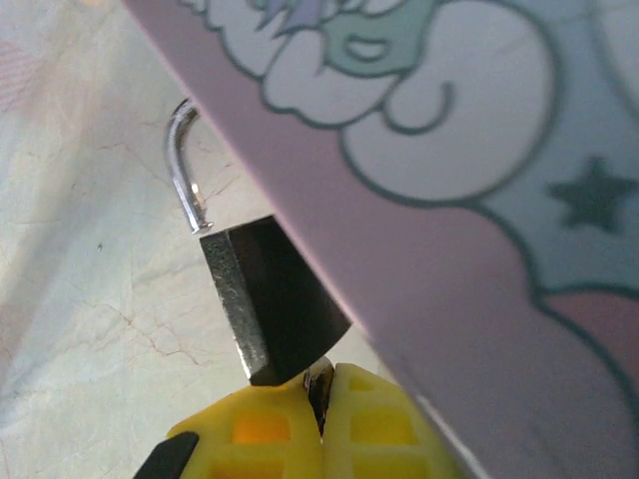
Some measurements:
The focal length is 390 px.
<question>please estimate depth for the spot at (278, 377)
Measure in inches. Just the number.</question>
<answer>2.8</answer>
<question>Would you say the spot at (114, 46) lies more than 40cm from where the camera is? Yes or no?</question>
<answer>No</answer>
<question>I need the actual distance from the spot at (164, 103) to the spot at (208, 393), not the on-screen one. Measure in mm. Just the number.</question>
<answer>147</answer>
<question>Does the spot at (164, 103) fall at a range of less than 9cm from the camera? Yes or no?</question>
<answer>No</answer>
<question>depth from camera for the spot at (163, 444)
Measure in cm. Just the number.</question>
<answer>6.1</answer>
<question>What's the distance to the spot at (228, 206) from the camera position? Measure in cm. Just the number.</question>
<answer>16.2</answer>
